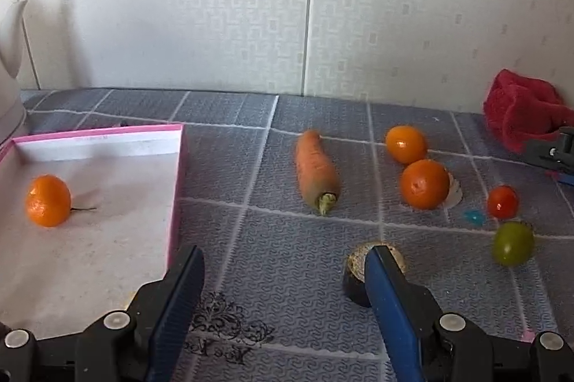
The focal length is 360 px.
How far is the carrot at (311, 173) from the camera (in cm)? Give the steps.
Real size ≈ 3.0 cm
Opposite edges: (297, 181), (333, 164)
Apparent size = √((333 − 297)² + (181 − 164)²) = 40 px
Distance = focal length × real size ÷ apparent size = 360 × 3.0 ÷ 40 = 27.0 cm
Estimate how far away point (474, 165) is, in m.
0.32
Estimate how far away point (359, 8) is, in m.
0.35
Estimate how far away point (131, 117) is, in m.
0.36
